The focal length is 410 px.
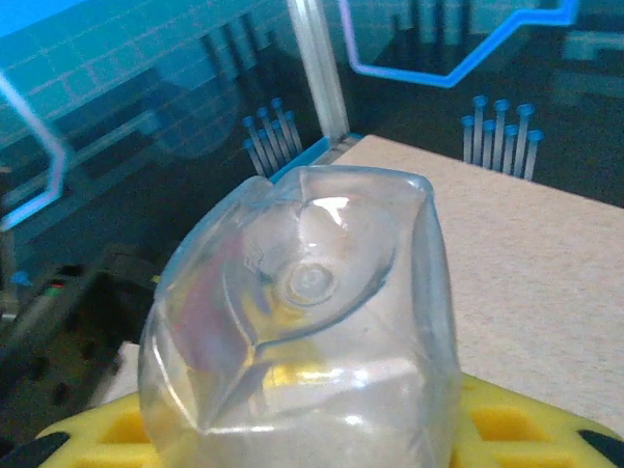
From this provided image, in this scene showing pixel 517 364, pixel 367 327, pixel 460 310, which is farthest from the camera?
pixel 460 310

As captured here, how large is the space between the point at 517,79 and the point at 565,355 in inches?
14.97

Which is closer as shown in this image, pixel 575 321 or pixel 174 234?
pixel 575 321

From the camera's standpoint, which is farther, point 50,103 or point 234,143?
point 234,143

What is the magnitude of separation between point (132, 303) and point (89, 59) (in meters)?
0.566

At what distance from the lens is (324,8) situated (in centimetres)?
75.8

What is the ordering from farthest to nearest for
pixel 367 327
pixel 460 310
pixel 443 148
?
pixel 443 148, pixel 460 310, pixel 367 327

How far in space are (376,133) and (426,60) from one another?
0.722ft

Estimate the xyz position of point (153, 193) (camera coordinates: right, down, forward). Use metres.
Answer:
(-0.277, -0.070, 0.710)

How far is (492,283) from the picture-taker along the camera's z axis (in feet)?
1.790

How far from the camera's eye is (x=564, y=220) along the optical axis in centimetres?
59.0

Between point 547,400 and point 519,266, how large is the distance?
0.615 ft

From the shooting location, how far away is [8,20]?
0.502 meters

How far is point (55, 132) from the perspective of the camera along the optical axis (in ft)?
1.898

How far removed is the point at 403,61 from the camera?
2.303 ft

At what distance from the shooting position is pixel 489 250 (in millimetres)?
586

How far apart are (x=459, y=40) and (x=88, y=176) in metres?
0.603

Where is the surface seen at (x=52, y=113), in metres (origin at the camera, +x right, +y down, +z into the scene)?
(-0.364, -0.169, 0.567)

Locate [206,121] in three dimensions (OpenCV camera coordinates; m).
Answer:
(-0.190, -0.201, 0.729)

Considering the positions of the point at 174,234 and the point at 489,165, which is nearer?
the point at 489,165

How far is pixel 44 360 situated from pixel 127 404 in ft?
0.212

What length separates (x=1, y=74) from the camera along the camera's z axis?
0.515 m

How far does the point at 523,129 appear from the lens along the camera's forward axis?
2.025 feet
